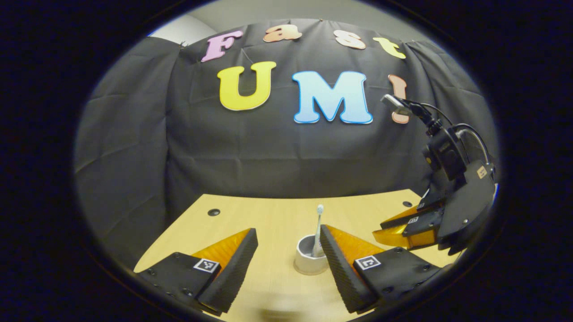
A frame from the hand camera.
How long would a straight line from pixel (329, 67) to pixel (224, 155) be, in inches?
~31.4 inches
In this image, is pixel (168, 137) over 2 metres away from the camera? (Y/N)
N
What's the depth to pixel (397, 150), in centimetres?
~61.4 centimetres
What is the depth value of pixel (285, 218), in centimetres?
~50.2 centimetres
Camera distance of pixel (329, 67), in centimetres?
~57.8 centimetres
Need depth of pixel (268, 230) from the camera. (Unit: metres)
~0.429 metres
